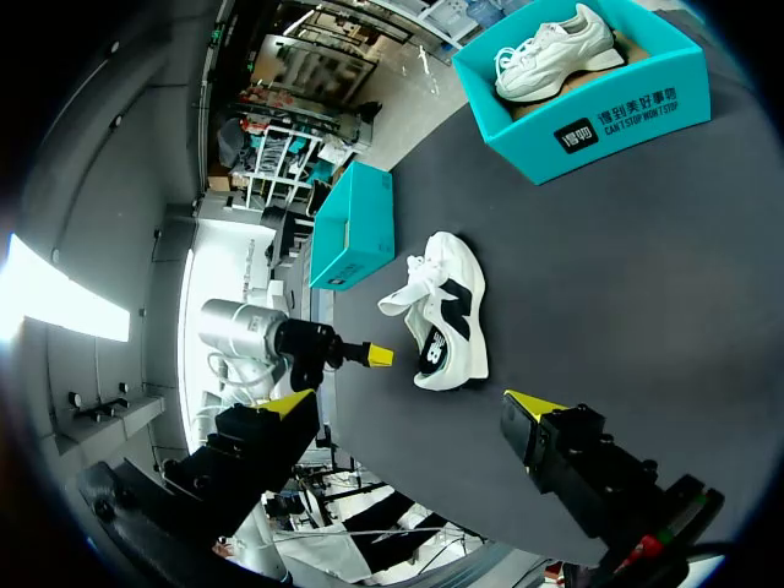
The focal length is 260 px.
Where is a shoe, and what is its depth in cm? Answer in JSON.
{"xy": [450, 312], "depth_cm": 40.6}
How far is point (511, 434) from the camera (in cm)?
9.7
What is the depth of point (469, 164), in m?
0.48
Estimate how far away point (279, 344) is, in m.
0.37
